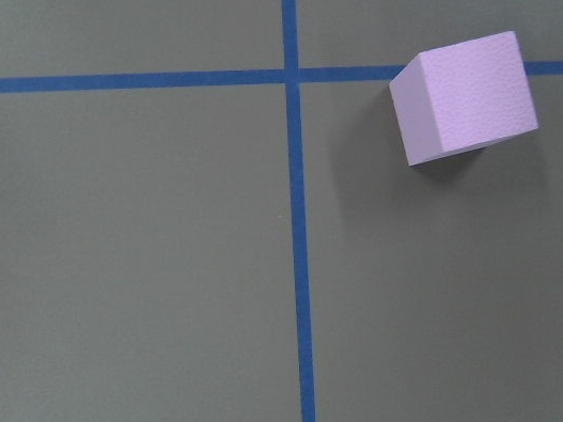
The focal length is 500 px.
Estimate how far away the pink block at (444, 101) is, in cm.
30.2
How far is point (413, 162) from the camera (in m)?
0.337
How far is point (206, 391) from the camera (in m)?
0.343
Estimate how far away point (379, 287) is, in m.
0.350
